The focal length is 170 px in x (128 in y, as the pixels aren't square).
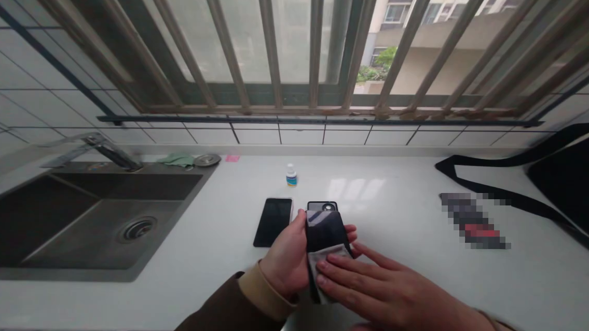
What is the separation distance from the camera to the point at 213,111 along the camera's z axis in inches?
20.00

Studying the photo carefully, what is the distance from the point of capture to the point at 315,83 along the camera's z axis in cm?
42.9

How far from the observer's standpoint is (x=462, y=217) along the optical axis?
1.218 ft

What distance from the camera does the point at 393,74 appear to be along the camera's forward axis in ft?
1.269

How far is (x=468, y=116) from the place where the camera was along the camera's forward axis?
459mm

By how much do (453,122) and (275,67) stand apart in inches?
22.41

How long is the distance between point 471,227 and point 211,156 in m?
0.767

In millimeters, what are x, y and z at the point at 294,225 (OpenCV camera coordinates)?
(0, 134, 285)

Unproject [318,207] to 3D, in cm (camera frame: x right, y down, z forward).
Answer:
(6.2, 14.5, 43.3)

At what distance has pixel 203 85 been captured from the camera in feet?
1.476

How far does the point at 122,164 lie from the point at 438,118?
974mm

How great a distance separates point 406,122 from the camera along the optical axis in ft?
1.597

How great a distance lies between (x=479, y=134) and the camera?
1.799 feet

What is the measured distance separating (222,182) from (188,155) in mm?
210

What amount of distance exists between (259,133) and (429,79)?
1.712 ft

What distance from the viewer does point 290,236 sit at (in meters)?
0.266

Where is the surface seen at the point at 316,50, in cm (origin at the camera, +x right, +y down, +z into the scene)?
(5.0, -35.2, 36.4)
